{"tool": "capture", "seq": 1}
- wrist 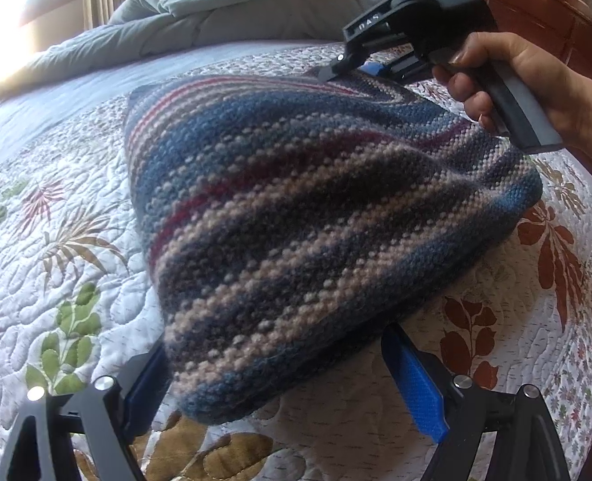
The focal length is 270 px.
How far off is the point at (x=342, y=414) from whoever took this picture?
118 mm.
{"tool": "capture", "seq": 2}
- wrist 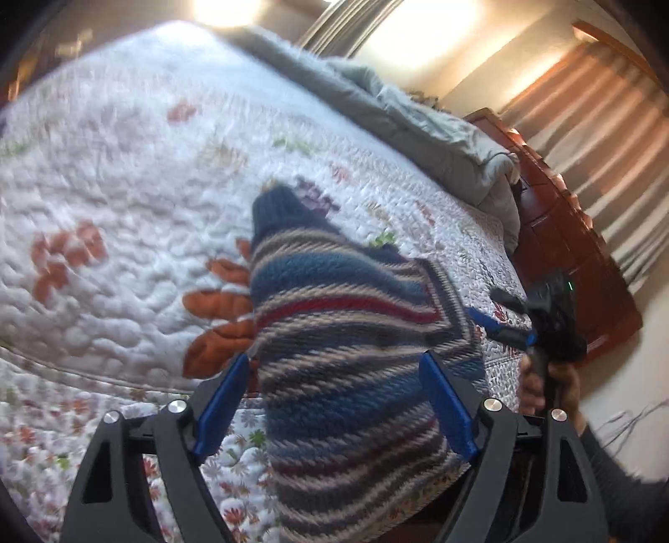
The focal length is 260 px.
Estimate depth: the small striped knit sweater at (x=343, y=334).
150 mm.
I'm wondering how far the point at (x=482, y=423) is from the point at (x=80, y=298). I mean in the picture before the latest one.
219 mm.
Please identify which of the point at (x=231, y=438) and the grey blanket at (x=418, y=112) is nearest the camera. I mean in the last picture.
The point at (x=231, y=438).
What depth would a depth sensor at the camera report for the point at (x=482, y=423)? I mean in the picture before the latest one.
48 mm.
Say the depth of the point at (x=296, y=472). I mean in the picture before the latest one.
98 mm.
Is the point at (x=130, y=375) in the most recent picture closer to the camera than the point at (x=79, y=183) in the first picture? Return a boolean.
True
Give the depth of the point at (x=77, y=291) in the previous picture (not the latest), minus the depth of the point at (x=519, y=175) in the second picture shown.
-945 mm.
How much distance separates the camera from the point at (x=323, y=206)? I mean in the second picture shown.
358 mm.
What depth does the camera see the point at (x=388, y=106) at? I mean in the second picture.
808 mm.
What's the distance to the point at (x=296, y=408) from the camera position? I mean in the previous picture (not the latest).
119 mm.
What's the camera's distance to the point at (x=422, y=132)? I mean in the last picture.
825 mm.
